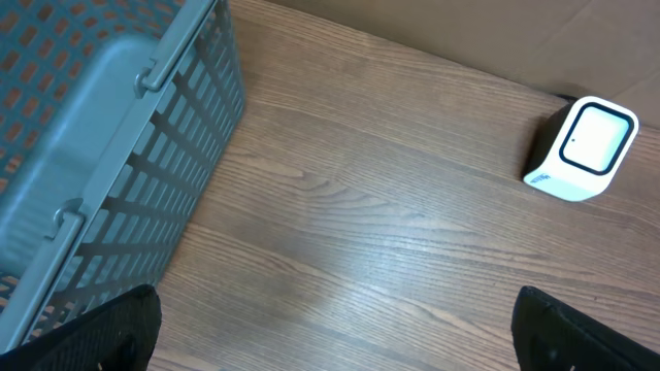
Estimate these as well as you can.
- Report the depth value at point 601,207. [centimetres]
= 49.9
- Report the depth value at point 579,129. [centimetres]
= 43.6
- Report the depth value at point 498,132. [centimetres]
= 51.6
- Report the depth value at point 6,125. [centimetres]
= 41.2
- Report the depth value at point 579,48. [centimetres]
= 43.9
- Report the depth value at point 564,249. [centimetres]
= 48.4
